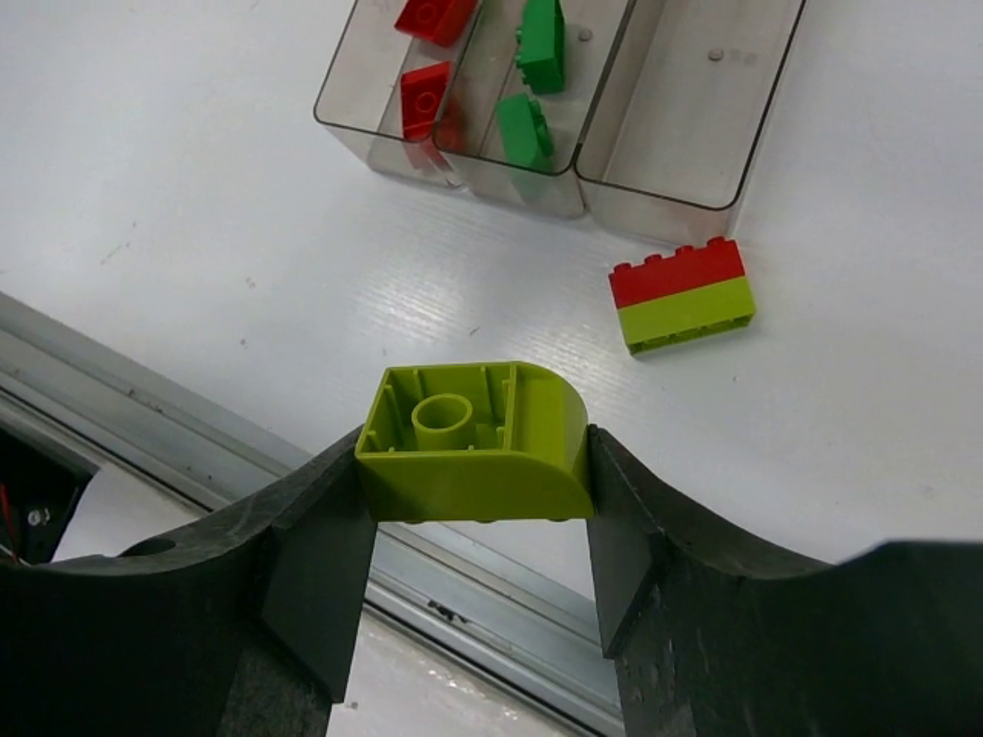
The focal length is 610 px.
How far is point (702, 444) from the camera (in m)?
0.311
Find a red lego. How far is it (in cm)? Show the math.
Position in the image: (695, 267)
Endpoints: (611, 288), (739, 254)
Span in pixels = sqrt((739 - 611)**2 + (288 - 254)**2) = 132 px
True span ~ 6.3 cm
Distance = focal length * true span / span in pixels = 610 * 6.3 / 132 = 29.1 cm
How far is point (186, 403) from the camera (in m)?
0.404
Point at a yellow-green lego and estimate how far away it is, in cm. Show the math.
Position in the image: (435, 472)
Endpoints: (356, 446), (585, 439)
Span in pixels = sqrt((585 - 356)**2 + (446 - 439)**2) = 229 px
True span ~ 4.9 cm
Distance = focal length * true span / span in pixels = 610 * 4.9 / 229 = 13.1 cm
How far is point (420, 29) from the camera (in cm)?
37.2
